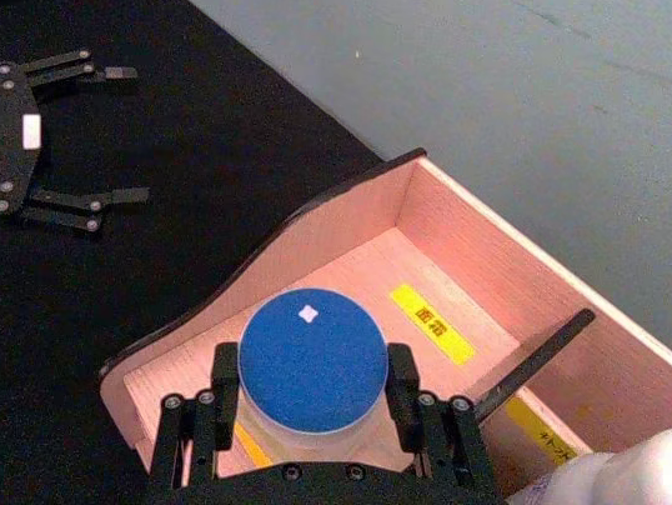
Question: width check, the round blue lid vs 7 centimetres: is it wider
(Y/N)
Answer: N

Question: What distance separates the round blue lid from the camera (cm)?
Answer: 15.3 centimetres

